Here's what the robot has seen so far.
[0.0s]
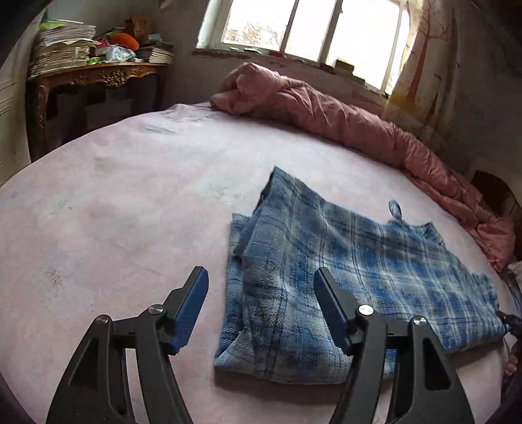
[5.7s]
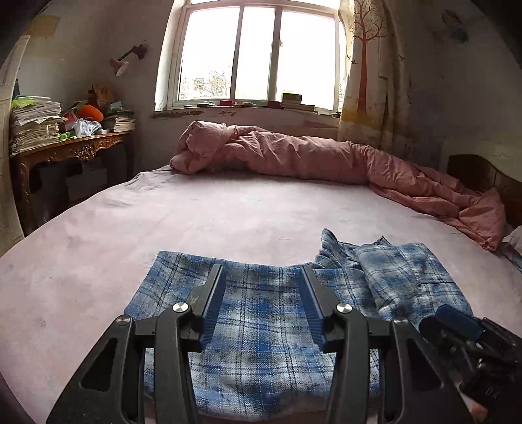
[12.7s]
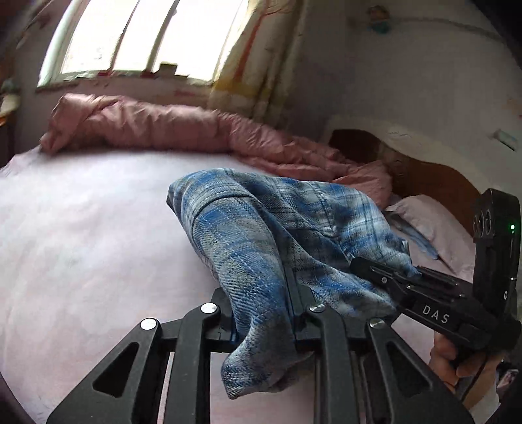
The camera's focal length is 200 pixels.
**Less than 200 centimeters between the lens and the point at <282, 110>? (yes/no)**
yes

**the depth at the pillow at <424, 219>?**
59.2 centimeters

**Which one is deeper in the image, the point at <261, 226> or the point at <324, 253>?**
the point at <324, 253>

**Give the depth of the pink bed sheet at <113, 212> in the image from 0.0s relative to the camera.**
18.0 centimeters

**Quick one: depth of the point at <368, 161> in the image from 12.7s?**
120.5 centimeters

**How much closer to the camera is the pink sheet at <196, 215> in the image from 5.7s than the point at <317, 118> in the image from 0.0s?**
28.6 centimeters

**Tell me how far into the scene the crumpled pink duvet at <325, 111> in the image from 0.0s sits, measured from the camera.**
74.5 centimeters

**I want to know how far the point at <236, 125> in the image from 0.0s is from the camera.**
58.5 centimeters

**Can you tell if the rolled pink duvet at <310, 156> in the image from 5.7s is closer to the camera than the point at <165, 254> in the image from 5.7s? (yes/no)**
no

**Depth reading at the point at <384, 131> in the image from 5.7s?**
93.8 centimeters

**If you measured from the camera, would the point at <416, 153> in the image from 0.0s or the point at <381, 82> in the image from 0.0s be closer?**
the point at <416, 153> in the image from 0.0s

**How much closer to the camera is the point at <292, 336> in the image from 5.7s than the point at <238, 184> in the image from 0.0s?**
11.8 centimeters

